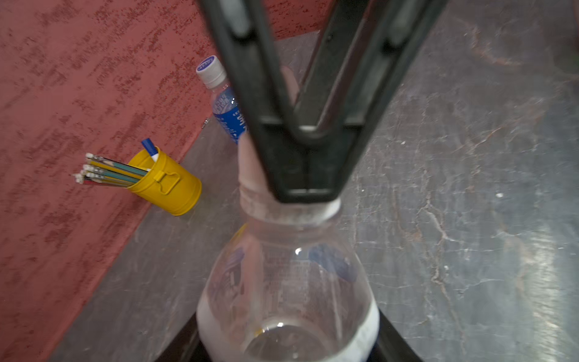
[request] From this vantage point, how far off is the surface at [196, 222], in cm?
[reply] 41.7 cm.
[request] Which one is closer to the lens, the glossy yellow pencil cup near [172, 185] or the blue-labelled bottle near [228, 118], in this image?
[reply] The blue-labelled bottle.
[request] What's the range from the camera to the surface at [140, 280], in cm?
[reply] 40.0 cm.
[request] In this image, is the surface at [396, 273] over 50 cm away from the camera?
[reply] No.
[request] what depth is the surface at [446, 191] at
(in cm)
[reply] 26.5 cm.
